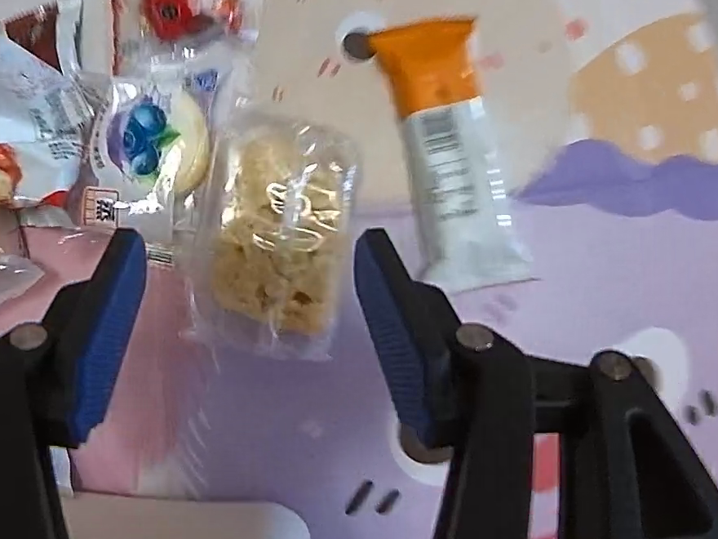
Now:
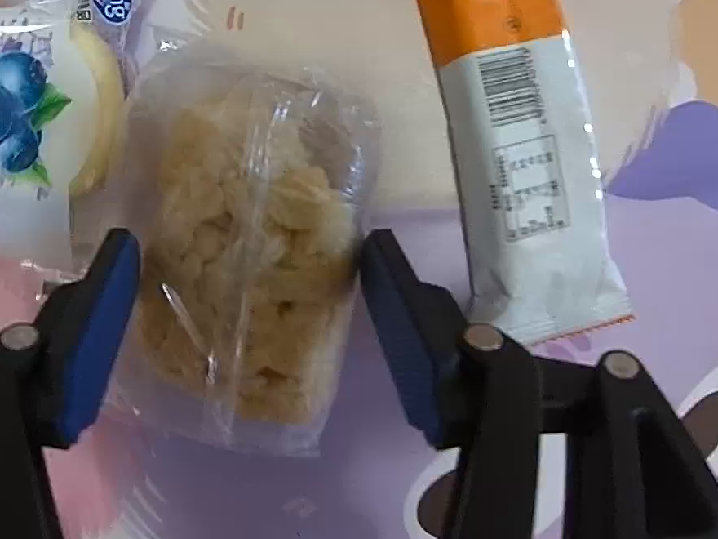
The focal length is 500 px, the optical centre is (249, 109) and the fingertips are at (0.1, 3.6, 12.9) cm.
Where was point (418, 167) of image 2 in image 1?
[388, 183]
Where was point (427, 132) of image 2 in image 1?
[393, 160]
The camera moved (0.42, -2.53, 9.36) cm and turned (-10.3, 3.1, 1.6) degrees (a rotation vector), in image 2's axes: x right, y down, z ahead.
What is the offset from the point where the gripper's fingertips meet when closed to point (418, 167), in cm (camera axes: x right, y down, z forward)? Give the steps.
Match in image 1: (388, 183)
Lens distortion: small
Corrected for the turn = (388, 183) rotated by (10.3, -3.1, -1.6) degrees = (359, 89)
Disparity in y = 89 − 167 = -78 px
Pixels from centre = 89 − 109 = -20 px
Depth = (focal length × move down − pixels from centre × move ahead) ÷ disparity = (500 × (-2.53) − (-20) × 9.36) ÷ (-78) = (-1265 − (-187.2)) ÷ (-78) = -1077.8 ÷ (-78) = 13.8 cm
Right of the camera ≈ 4.8 cm
Down from the camera ≈ 1.7 cm
Offset = (right, down, depth) − fingertips = (4.8, 1.7, 13.8) − (0.1, 3.6, 12.9) = (4.7, -1.9, 0.9) cm
Would closing now pinch that exact spot? maybe
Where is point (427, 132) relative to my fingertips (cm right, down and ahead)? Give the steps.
Match in image 1: (393, 160)
Lens distortion: small
Corrected for the turn = (393, 160) rotated by (10.3, -3.1, -1.6) degrees = (364, 66)
Disparity in y = 66 − 132 = -66 px
Pixels from centre = 66 − 109 = -43 px
Depth = (focal length × move down − pixels from centre × move ahead) ÷ disparity = (500 × (-2.53) − (-43) × 9.36) ÷ (-66) = (-1265 − (-402.48)) ÷ (-66) = -862.52 ÷ (-66) = 13.1 cm
Right of the camera ≈ 4.9 cm
Down from the camera ≈ 0.6 cm
Offset = (right, down, depth) − fingertips = (4.9, 0.6, 13.1) − (0.1, 3.6, 12.9) = (4.8, -3.0, 0.2) cm
Would closing now pinch that exact spot? no
